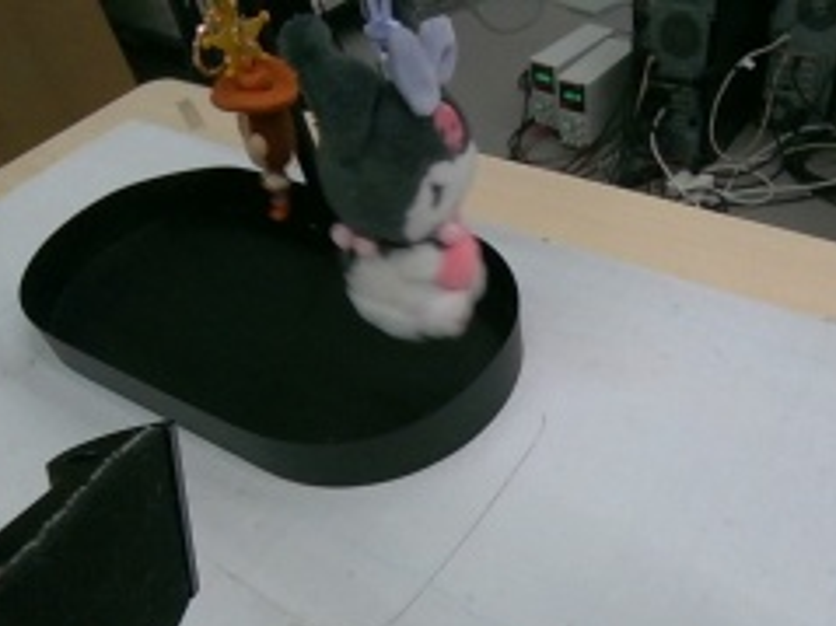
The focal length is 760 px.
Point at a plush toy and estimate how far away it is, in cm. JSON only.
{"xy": [400, 152], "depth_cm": 26.7}
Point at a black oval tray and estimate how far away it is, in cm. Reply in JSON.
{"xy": [183, 292], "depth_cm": 43.4}
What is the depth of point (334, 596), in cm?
29.2
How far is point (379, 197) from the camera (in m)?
0.276
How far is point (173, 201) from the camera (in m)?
0.478
